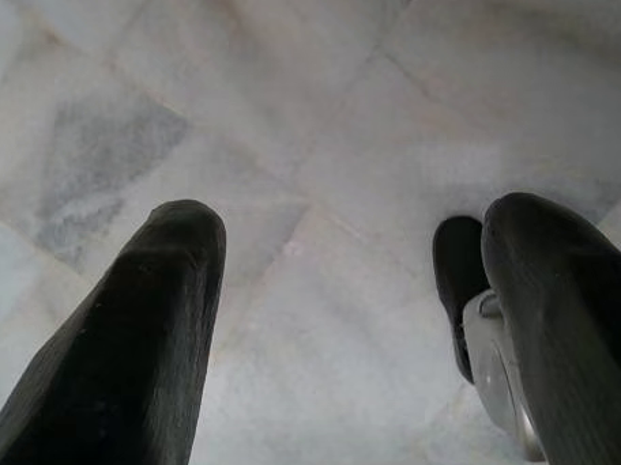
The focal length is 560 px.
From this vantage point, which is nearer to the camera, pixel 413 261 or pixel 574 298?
pixel 574 298

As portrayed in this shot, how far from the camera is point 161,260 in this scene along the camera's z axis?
74 mm

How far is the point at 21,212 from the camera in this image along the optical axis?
0.738 m

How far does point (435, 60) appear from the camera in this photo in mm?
644

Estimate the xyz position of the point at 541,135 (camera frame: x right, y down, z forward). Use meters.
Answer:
(0.262, -0.111, 0.619)

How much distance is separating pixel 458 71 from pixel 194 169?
0.341 metres

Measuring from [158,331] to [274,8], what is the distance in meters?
0.668

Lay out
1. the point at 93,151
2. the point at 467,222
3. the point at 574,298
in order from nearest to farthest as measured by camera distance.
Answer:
the point at 574,298
the point at 467,222
the point at 93,151

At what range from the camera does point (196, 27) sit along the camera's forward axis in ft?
2.218

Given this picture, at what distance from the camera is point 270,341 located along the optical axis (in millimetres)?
692

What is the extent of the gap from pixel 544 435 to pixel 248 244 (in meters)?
0.616

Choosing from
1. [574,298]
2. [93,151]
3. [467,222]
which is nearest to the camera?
[574,298]

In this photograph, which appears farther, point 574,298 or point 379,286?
point 379,286

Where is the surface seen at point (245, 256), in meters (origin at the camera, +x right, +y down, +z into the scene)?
(-0.080, 0.029, 0.687)

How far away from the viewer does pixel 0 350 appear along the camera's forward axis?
765mm

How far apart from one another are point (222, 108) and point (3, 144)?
0.308m

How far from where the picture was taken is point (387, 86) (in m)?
0.647

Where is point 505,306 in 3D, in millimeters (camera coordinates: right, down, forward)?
(33, 12, 93)

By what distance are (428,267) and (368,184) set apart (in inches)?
4.73

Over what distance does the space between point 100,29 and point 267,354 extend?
462 mm

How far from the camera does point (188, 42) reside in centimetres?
67.5

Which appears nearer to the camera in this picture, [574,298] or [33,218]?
[574,298]

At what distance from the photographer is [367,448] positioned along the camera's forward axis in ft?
2.238
